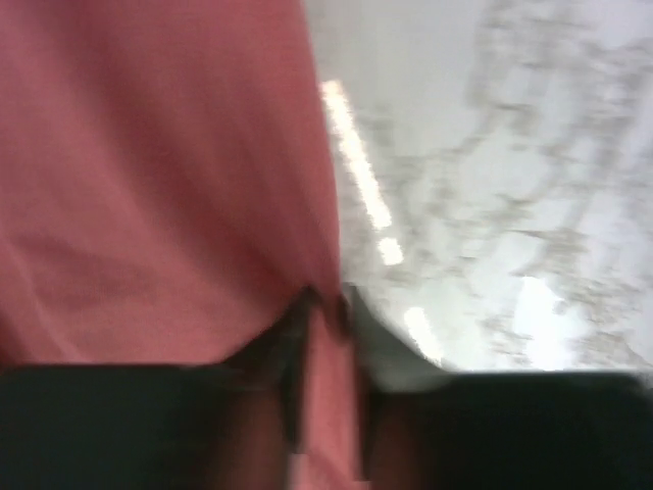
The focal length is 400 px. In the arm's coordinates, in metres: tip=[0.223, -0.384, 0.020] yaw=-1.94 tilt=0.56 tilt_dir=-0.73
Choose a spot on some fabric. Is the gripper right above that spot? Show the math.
Fabric: pixel (168, 214)
Going straight down, the gripper lands at: (327, 296)
Offset right in the picture ≈ -0.050 m
Offset up in the picture ≈ 0.035 m
Picture right, in the arm's axes = (cos(yaw), sin(yaw)) = (cos(-1.94), sin(-1.94)) = (-0.361, -0.933)
Picture up, in the arm's axes = (-sin(yaw), cos(yaw)) = (0.933, -0.361)
Move = offset right * picture right + offset up * picture up = -0.050 * (-0.361, -0.933) + 0.035 * (0.933, -0.361) = (0.051, 0.034) m
Goal = tip + move = (0.223, -0.384) + (0.051, 0.034) = (0.274, -0.350) m
Distance to move = sqrt(0.051^2 + 0.034^2) = 0.061 m
Lined up (within 0.02 m)? 0.061 >= 0.02, so no
